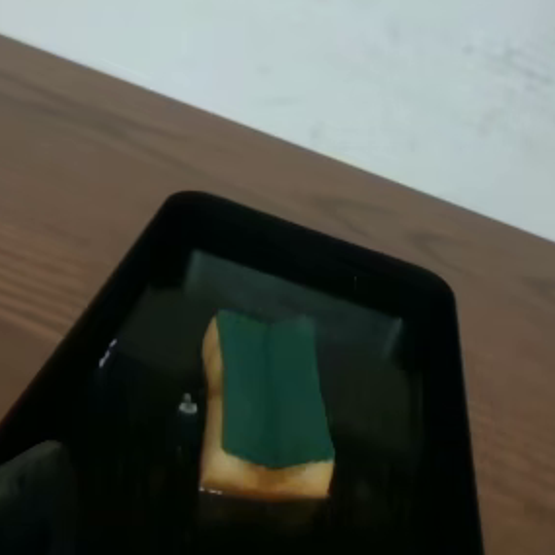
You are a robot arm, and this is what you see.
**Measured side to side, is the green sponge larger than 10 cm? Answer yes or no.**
no

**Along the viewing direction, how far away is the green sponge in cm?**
Maybe 27.8 cm.

